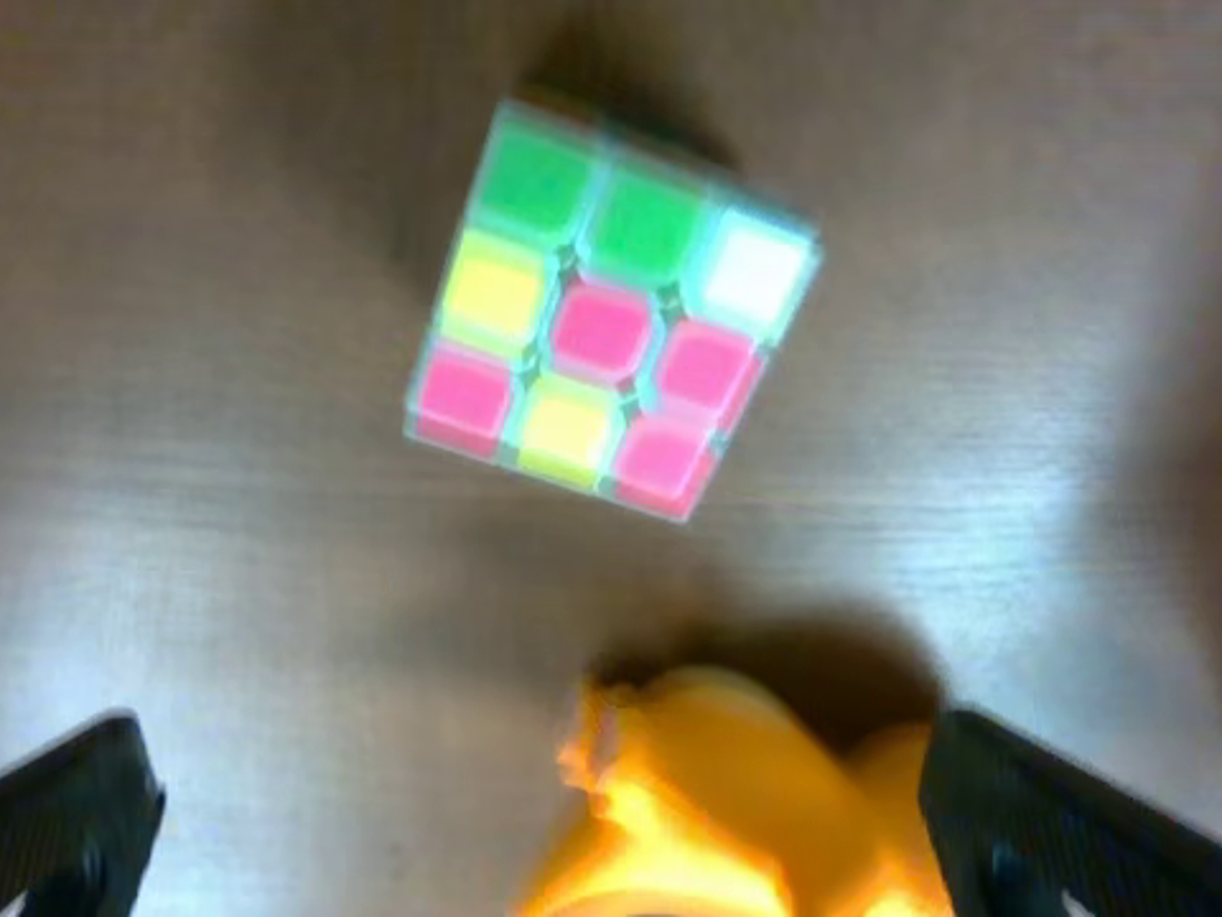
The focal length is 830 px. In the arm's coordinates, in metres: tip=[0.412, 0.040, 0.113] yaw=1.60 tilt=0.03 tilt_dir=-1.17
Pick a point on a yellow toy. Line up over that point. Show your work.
Yellow toy: pixel (734, 826)
Going straight down, the gripper lands at: (562, 372)
Gap right in the image: about 0.044 m
Gap up in the image: about -0.094 m
Image right, in the arm's axes = (cos(yaw), sin(yaw)) = (cos(1.60), sin(1.60)) = (-0.029, 1.000)
Image up, in the arm's axes = (-sin(yaw), cos(yaw)) = (-1.000, -0.029)
Move = gap right * image right + gap up * image up = 0.044 * (-0.029, 1.000) + (-0.094) * (-1.000, -0.029) = (0.093, 0.047) m
Target = tip + move = (0.412, 0.040) + (0.093, 0.047) = (0.505, 0.087) m
Distance to move = sqrt(0.093^2 + 0.047^2) = 0.104 m
Lined up before the move (within 0.02 m)? 0.104 >= 0.02, so no
